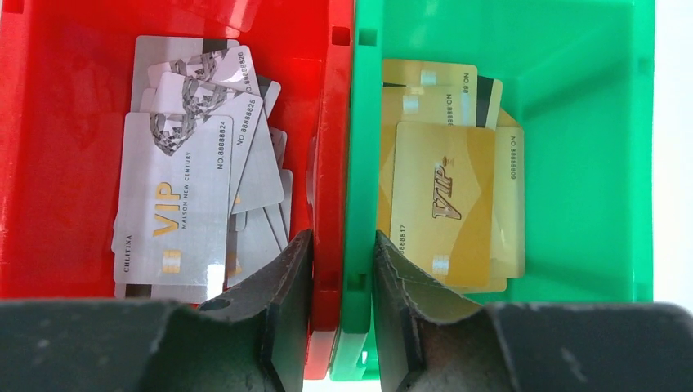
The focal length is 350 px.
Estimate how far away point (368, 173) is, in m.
0.125
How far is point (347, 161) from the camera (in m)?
0.127
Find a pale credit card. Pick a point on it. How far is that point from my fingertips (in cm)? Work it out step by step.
Where the fingertips would meet: pixel (340, 237), depth ≈ 15.0 cm
Pale credit card: pixel (444, 157), depth ≈ 19.3 cm
Forward = object depth - fingertip depth = 19.3 - 15.0 = 4.3 cm
Right of the fingertips ≈ 5.6 cm
Down from the fingertips ≈ -3.9 cm
Total distance = sqrt(forward^2 + right^2 + down^2) = sqrt(4.3^2 + 5.6^2 + (-3.9)^2) = 8.1 cm
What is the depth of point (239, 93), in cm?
18.6
